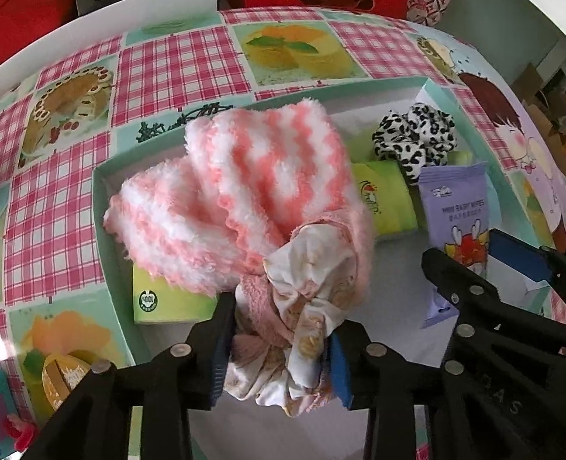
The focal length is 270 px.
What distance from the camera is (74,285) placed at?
0.132m

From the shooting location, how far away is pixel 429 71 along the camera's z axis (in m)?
0.248

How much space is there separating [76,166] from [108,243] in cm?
9.7

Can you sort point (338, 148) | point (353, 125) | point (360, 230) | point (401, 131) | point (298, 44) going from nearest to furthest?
point (360, 230) → point (338, 148) → point (401, 131) → point (353, 125) → point (298, 44)

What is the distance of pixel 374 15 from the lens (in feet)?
0.943

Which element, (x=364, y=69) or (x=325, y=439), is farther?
(x=364, y=69)

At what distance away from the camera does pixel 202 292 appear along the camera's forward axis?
113 millimetres

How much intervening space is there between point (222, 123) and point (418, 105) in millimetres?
118

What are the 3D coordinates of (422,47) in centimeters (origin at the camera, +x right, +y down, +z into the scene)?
(19.4, -25.1, 26.9)

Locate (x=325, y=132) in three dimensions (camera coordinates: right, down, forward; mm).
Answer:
(21, -49, 126)

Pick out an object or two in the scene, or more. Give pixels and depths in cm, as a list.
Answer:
- tray [101,210]: 12.6 cm

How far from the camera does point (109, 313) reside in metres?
0.131

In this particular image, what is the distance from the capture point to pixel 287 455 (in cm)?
11.4

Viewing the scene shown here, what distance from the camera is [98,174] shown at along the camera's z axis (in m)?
0.129

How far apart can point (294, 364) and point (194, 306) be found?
0.054 meters

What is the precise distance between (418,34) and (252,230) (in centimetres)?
40.8

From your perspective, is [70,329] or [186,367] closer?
[186,367]

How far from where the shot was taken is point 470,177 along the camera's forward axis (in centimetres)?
13.2
